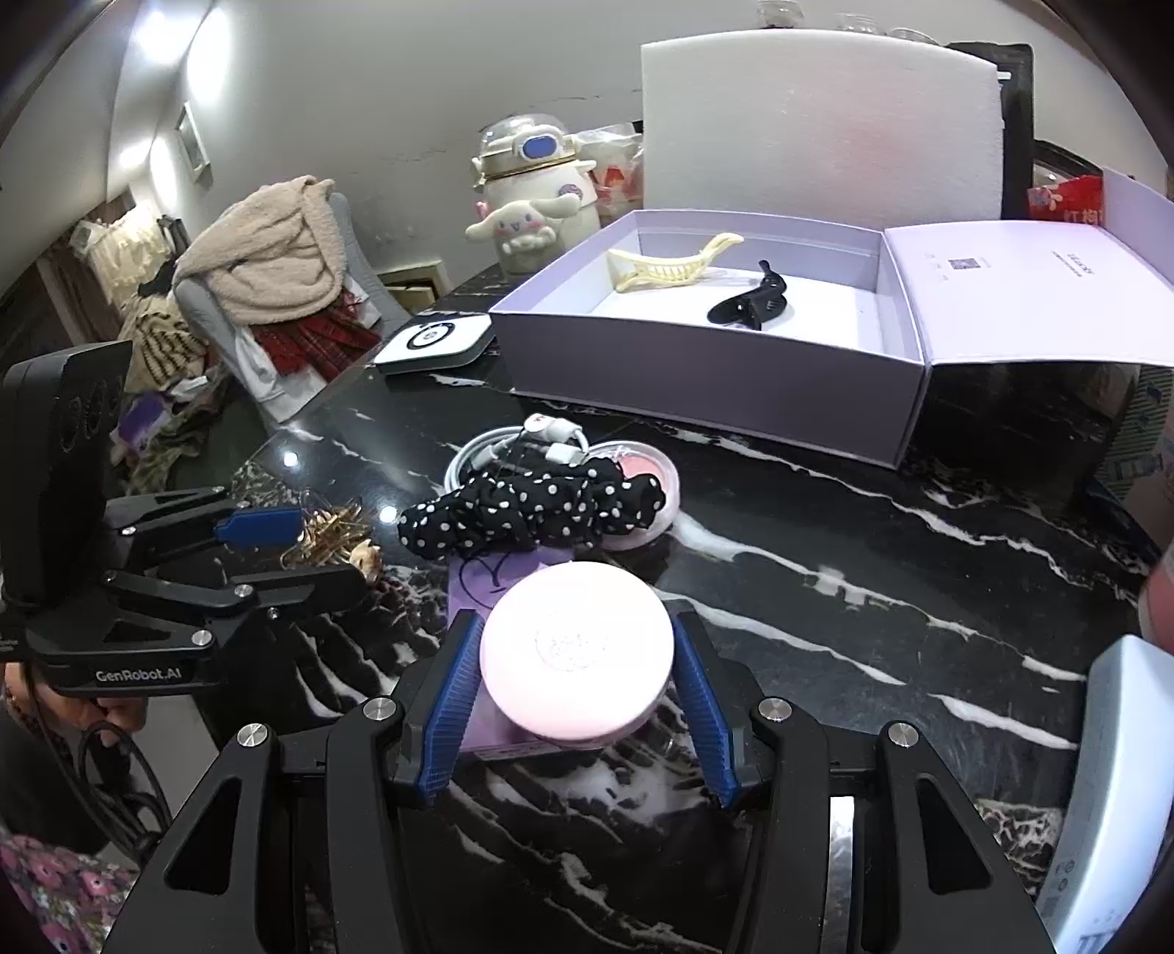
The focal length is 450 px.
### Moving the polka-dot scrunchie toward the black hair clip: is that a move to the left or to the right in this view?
right

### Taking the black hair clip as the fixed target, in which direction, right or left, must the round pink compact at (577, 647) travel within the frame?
right

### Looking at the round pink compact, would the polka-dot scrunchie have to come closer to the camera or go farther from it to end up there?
closer

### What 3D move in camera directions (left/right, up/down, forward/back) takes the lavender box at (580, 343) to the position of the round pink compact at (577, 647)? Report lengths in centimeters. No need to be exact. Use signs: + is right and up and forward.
(+0, -12, -11)

